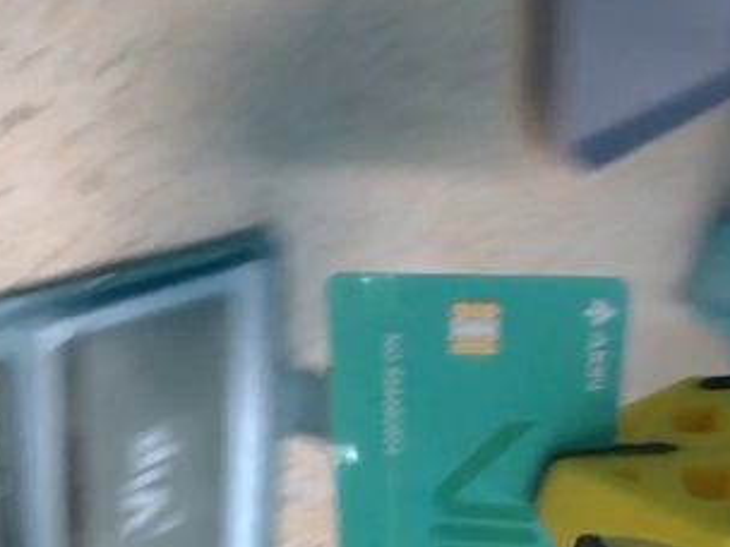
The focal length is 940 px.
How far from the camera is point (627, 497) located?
172 mm

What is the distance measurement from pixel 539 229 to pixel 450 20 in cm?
10.8

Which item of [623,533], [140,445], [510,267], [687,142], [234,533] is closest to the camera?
[623,533]

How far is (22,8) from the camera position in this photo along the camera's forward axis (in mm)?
175

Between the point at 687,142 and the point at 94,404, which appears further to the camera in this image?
the point at 687,142

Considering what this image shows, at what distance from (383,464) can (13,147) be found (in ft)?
0.32

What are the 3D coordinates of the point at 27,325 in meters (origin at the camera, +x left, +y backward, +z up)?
(0.070, -0.188, -0.011)

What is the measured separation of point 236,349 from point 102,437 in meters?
0.04

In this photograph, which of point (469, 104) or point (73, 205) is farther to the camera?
point (469, 104)

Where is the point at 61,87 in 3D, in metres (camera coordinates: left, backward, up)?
(0.063, -0.187, 0.039)

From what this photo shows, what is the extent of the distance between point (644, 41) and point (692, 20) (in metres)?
0.04

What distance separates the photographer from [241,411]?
0.25 meters

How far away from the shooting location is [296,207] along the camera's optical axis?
25.4 centimetres

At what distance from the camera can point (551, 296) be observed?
0.17m

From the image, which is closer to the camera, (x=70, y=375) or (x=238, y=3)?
(x=70, y=375)

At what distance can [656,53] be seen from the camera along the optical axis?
1.312ft

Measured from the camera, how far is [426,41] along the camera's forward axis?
280mm

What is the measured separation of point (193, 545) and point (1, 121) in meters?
0.12

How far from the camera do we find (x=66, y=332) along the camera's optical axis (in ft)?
0.63

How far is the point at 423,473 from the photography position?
19.1 cm

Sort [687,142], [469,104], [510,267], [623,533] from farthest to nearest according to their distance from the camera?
[687,142] → [510,267] → [469,104] → [623,533]

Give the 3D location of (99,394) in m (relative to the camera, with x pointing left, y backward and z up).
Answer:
(0.059, -0.204, -0.027)

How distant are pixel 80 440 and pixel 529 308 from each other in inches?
3.99
